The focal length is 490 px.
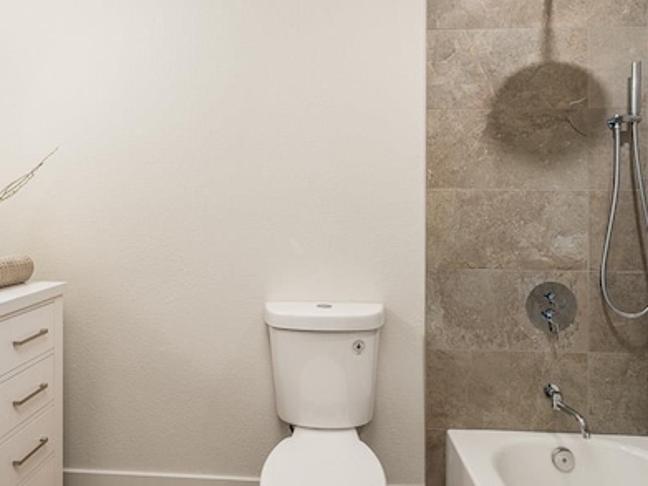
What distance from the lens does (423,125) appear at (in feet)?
5.87

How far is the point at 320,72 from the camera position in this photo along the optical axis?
1778 millimetres

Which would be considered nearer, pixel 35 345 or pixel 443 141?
pixel 35 345

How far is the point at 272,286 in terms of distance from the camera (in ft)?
6.04

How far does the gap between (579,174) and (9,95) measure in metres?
2.14

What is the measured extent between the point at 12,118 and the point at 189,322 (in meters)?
1.05

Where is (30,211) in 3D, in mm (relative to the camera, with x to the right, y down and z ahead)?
(-1136, -123, 1827)

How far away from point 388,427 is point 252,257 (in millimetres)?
800

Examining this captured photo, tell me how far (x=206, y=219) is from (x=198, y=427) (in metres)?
0.79

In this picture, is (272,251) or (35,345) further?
(272,251)

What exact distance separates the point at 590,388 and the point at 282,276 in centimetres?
117

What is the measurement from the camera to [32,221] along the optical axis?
1.83 m

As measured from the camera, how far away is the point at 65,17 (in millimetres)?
1774

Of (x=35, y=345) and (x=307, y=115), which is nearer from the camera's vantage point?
(x=35, y=345)

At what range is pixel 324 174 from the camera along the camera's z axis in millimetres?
1807

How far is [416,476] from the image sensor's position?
1.88 meters

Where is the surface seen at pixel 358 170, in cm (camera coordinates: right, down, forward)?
(12, -27, 180)

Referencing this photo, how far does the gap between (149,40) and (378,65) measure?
2.83ft

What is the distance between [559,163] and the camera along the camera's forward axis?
1.79 metres

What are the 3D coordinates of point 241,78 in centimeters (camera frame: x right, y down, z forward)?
(-31, -61, 178)

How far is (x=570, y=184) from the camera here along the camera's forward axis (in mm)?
1788
